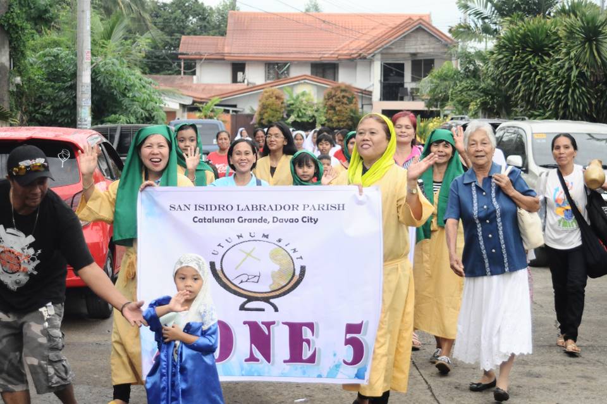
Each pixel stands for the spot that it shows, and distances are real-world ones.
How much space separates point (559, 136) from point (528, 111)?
13173 mm

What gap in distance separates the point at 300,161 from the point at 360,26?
48.9m

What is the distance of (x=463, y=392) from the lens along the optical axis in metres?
5.88

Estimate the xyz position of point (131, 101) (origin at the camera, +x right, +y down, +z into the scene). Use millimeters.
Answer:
(-4299, -2510, 20703)

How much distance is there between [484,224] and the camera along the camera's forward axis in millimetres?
5742

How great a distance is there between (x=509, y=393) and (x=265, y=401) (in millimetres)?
1727

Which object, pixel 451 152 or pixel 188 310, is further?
pixel 451 152

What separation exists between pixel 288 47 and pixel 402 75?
26.5ft

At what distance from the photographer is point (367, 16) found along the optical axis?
55.3 m

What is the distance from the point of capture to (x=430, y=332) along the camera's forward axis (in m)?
6.66

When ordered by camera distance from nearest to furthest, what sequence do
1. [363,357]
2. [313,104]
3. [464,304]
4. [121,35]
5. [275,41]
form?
[363,357]
[464,304]
[121,35]
[313,104]
[275,41]

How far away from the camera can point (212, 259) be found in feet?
16.2

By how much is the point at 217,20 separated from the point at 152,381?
67.0m

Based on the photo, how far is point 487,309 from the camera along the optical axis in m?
5.71

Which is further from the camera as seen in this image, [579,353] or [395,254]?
[579,353]

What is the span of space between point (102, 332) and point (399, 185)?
367 cm

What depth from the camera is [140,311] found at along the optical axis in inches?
165

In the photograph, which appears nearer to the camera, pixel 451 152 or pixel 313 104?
pixel 451 152

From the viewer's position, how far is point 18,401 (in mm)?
4328

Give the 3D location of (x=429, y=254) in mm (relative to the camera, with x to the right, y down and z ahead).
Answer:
(1022, 425, 6734)

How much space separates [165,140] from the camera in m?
5.29

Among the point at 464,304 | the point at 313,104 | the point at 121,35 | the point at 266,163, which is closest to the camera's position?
the point at 464,304

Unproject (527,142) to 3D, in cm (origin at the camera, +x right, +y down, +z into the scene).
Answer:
(324, -87, 1198)
